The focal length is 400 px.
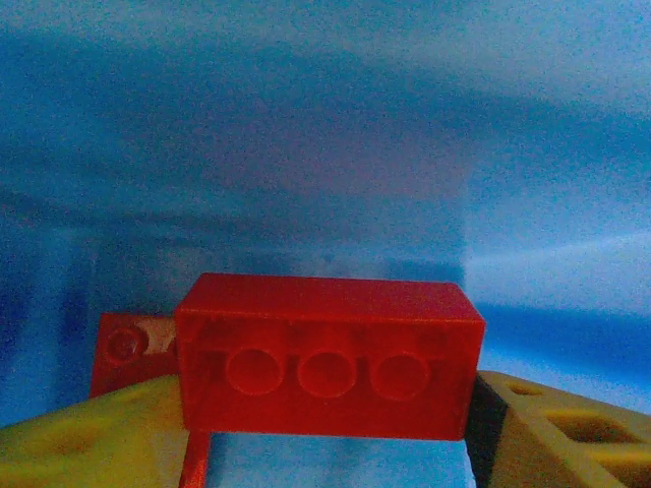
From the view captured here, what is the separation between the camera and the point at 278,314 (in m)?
0.083

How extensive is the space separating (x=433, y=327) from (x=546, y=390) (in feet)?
0.080

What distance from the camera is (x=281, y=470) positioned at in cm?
12.4

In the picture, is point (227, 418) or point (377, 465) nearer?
point (227, 418)

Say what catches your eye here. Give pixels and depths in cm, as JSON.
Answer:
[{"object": "red rectangular plastic brick", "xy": [326, 356], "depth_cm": 8.6}]

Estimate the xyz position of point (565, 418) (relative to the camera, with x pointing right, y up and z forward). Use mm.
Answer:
(44, -31, 70)

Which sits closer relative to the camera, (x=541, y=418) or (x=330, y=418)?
(x=541, y=418)

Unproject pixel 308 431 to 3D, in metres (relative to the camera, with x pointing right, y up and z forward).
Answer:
(-0.003, -0.041, 0.089)

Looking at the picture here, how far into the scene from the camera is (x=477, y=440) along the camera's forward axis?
0.086m

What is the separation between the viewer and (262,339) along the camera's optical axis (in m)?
0.084

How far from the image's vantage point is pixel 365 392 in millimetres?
87

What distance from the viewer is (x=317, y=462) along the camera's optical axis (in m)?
0.125

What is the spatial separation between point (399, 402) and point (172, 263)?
3.09 inches

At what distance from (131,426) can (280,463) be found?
0.071 meters

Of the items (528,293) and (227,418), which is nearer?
(227,418)

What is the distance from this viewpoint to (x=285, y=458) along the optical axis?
0.124 meters

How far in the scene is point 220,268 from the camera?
124 mm

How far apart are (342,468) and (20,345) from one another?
10.6cm
